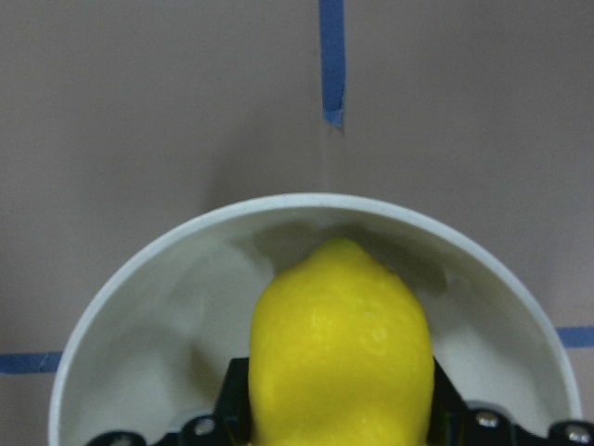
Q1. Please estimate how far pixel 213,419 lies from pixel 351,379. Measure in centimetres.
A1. 4.2

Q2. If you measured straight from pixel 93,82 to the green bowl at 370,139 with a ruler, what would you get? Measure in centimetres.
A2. Not found

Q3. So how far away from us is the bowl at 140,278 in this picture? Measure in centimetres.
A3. 12.5

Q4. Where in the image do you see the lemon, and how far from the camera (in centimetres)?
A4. 339,343, 13.0 cm

